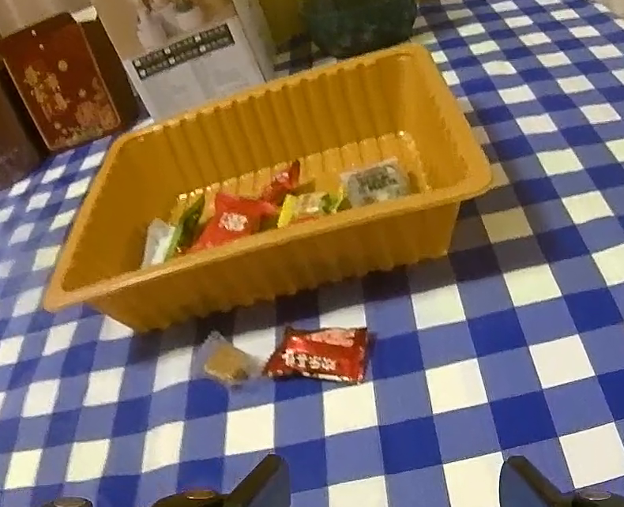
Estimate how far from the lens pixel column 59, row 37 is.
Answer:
about 58.2 centimeters
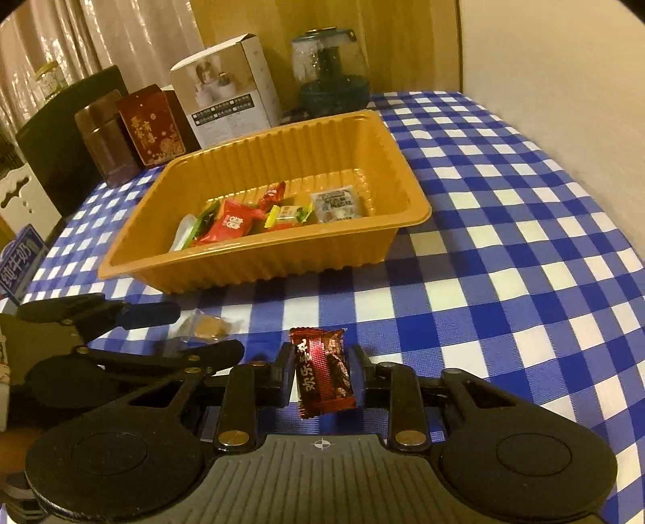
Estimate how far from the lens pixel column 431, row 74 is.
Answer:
about 49.0 centimeters
